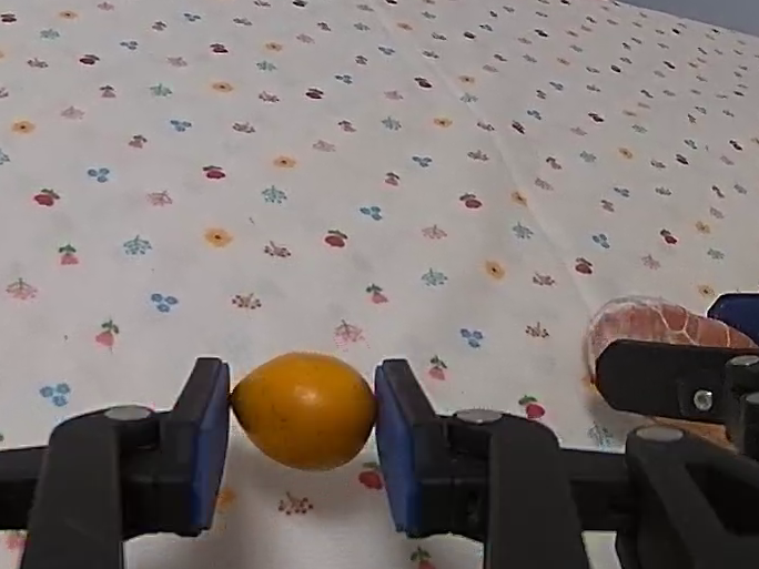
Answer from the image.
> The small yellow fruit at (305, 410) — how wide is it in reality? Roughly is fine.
0.02m
